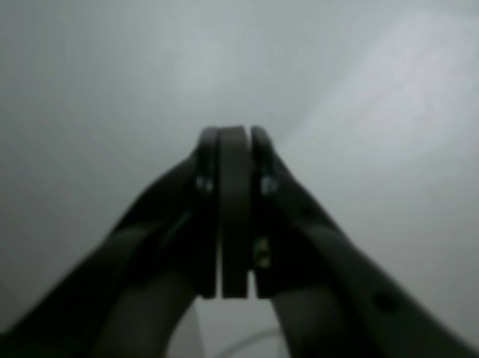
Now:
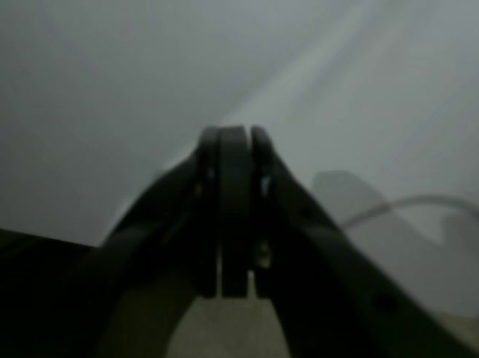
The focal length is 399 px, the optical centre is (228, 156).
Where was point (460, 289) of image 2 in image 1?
[276, 339]
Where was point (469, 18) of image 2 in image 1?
[269, 125]
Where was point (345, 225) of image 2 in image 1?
hidden
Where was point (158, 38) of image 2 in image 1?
[40, 124]
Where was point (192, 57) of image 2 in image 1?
[68, 141]
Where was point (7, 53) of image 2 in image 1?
out of view
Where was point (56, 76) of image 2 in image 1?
out of view
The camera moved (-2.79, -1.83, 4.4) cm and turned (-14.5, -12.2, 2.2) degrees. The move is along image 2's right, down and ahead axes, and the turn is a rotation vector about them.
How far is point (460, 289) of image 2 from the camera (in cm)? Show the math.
Same point in image 1: (276, 339)
Lens distortion: small
Corrected for the turn = (276, 339) rotated by (14.5, 12.2, -2.2) degrees = (364, 229)
Shift in x = 364 - 460 = -96 px
Pixels from centre = 364 - 228 = 136 px
Depth = (focal length · move right - pixels from centre · move ahead) / shift = (399 · (-2.79) - 136 · 4.4) / (-96) = (-1113.21 - 598.4) / (-96) = -1711.61 / (-96) = 17.8 cm
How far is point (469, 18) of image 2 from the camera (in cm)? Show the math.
Same point in image 1: (269, 125)
Lens distortion: small
Corrected for the turn = (269, 125) rotated by (14.5, 12.2, -2.2) degrees = (360, 11)
Shift in x = 360 - 469 = -109 px
Pixels from centre = 360 - 228 = 132 px
Depth = (focal length · move right - pixels from centre · move ahead) / shift = (399 · (-2.79) - 132 · 4.4) / (-109) = (-1113.21 - 580.8) / (-109) = -1694.01 / (-109) = 15.5 cm
